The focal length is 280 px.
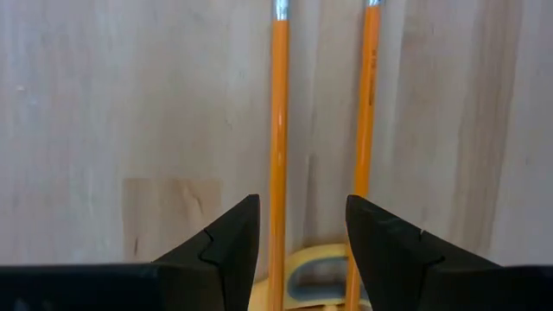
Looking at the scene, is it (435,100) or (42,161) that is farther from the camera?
(435,100)

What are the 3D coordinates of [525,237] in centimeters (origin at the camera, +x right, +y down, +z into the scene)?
(15.9, 5.1, 17.8)

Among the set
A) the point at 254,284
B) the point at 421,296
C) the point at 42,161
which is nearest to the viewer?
the point at 421,296

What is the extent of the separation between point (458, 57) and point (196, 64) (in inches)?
5.42

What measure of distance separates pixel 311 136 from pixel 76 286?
0.116 metres

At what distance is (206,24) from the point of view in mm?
123

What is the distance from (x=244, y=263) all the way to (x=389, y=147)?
10.5 centimetres

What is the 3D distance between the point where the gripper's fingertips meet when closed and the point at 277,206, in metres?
0.023

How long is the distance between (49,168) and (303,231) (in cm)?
11.8

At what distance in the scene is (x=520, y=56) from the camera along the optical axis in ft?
0.521

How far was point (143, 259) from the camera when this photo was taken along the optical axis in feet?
0.427

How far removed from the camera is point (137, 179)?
125mm

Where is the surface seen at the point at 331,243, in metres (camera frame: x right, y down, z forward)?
(0.028, 0.045, 0.149)

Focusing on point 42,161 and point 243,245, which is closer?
point 243,245

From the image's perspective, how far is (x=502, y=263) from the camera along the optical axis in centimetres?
17.7

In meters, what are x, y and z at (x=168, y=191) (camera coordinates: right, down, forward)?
(-0.051, 0.015, 0.129)

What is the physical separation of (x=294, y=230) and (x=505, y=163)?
0.444 ft

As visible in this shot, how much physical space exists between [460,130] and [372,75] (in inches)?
2.66

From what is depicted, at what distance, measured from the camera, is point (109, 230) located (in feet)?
0.411

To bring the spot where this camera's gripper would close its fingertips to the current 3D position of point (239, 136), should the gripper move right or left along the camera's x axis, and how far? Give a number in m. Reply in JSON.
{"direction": "left", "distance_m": 0.029}

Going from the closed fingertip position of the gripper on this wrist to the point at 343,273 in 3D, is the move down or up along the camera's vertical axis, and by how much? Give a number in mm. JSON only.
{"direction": "down", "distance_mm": 43}

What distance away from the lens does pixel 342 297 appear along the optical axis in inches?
5.86

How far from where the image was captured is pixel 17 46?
10.9 cm

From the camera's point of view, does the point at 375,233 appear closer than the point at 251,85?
Yes

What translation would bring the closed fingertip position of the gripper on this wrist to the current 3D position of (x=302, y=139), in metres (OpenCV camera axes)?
(0.002, -0.028, 0.029)

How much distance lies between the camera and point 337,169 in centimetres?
14.5

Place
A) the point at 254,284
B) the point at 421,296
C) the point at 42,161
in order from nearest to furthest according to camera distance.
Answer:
1. the point at 421,296
2. the point at 42,161
3. the point at 254,284
